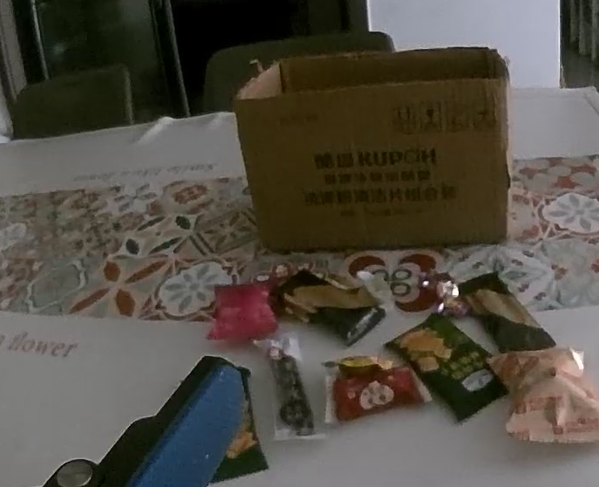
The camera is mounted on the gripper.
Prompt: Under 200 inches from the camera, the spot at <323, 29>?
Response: yep

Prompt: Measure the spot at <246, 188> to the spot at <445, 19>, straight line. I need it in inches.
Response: 44.4 inches

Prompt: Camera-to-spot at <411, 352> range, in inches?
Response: 13.7 inches

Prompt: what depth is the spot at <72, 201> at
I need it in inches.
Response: 29.3 inches

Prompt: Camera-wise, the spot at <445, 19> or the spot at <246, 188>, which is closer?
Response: the spot at <246, 188>

